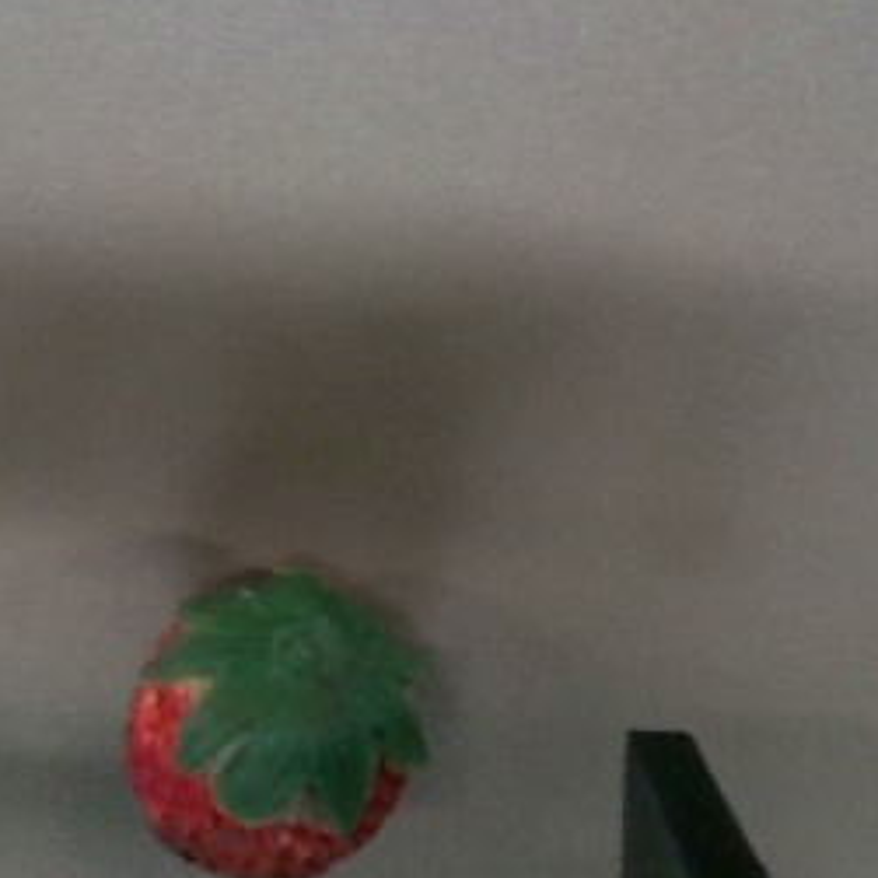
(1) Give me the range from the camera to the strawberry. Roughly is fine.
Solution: 14cm.
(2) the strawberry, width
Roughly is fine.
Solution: 3cm.
